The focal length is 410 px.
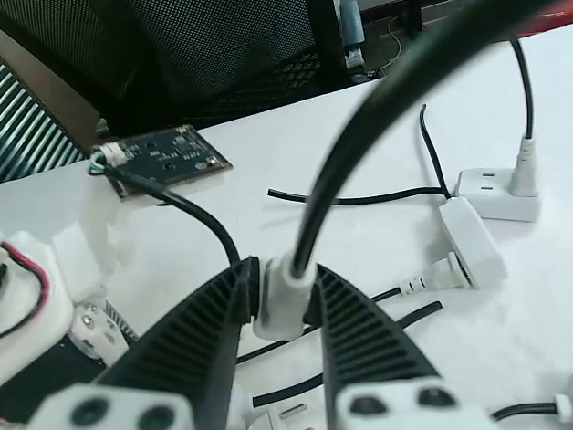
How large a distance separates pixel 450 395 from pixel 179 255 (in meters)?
0.28

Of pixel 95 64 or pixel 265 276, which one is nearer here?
pixel 265 276

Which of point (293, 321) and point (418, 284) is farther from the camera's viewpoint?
point (418, 284)

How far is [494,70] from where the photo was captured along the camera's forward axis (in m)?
0.37

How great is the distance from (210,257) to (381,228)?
0.13 m

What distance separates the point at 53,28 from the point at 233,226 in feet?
1.68

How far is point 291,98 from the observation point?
74.1 cm

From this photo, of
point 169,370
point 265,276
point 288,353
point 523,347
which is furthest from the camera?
point 288,353

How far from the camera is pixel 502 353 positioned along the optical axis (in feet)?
0.70

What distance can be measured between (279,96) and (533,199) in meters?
0.55

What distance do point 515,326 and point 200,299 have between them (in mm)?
193

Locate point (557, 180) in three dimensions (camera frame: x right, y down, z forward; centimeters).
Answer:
(18.3, -2.3, 27.6)

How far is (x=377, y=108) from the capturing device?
0.210 feet

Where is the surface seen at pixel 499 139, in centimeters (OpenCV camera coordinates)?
(16.4, -5.8, 31.5)

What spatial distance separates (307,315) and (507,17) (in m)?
0.10

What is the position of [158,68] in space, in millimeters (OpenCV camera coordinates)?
(-211, -241, 686)

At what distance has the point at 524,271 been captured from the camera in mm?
240

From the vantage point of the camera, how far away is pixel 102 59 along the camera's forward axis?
2.233 feet

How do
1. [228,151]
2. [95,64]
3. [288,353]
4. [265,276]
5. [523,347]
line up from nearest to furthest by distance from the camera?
[265,276], [523,347], [288,353], [228,151], [95,64]

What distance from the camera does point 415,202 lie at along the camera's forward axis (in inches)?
11.72

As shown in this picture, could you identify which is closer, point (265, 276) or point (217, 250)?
point (265, 276)

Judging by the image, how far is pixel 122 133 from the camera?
0.80 m

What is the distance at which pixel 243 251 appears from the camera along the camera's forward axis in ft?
1.02
